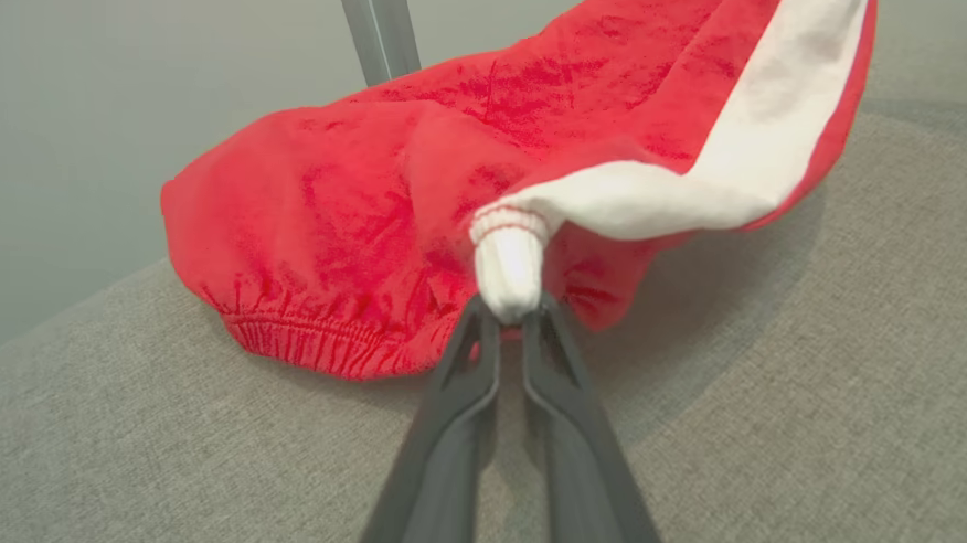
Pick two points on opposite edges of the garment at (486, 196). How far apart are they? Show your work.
Real size ≈ 25.0 cm
Opposite edges: (223, 321), (873, 14)
Size in the image = √((873 − 223)² + (321 − 14)²) = 719 px
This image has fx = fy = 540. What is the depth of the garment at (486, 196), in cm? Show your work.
Depth = focal length × real size ÷ size in the image = 540 × 25.0 ÷ 719 = 18.8 cm
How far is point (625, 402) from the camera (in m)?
0.174
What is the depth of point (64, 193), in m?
0.479
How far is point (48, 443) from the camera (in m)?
0.194
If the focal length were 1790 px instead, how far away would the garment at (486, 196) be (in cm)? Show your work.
Depth = focal length × real size ÷ size in the image = 1790 × 25.0 ÷ 719 = 62.2 cm
